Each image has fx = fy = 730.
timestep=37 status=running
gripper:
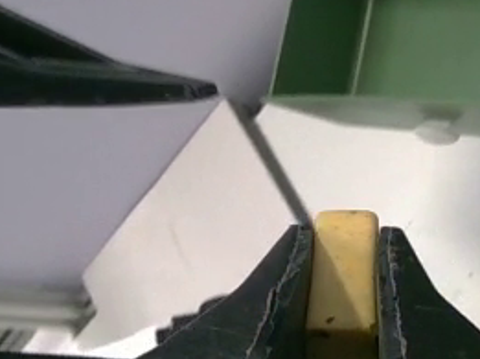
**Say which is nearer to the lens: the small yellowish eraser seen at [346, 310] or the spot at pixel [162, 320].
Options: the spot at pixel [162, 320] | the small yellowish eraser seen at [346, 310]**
the small yellowish eraser seen at [346, 310]

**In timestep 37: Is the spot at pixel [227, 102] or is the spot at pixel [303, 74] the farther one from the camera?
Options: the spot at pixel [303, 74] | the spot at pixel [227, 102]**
the spot at pixel [227, 102]

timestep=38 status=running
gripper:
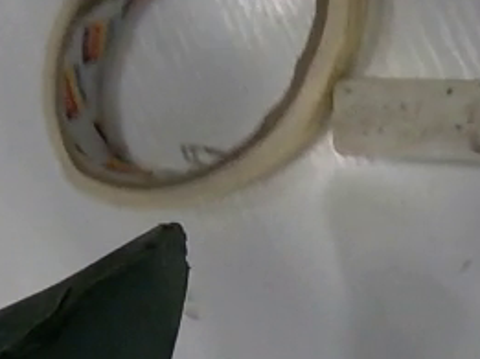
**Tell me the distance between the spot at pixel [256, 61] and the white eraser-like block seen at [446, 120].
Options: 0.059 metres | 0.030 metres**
0.059 metres

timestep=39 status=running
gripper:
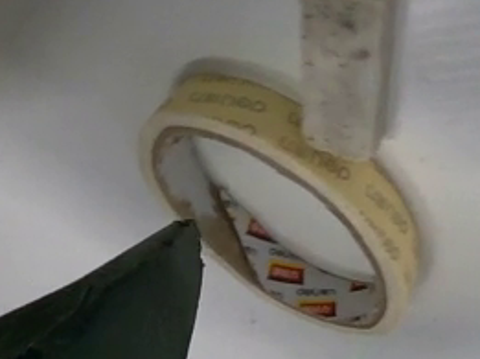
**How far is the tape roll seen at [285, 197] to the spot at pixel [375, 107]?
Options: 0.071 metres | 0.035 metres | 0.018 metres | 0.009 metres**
0.071 metres

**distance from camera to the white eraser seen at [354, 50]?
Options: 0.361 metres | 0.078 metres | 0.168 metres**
0.168 metres

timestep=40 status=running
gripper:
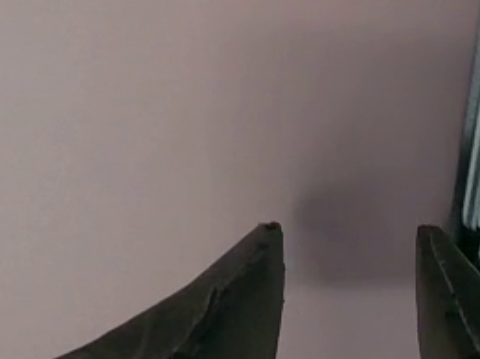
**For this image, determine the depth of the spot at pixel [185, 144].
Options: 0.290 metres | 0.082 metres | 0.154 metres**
0.154 metres

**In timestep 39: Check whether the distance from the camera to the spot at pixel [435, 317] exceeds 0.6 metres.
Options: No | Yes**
No

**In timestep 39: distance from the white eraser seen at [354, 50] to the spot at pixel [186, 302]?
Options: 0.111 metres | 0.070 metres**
0.070 metres

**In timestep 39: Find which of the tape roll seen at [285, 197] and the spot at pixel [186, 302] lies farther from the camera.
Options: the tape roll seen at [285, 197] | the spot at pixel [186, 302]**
the tape roll seen at [285, 197]

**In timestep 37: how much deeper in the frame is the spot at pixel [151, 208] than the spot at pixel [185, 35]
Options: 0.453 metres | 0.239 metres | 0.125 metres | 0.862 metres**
0.125 metres

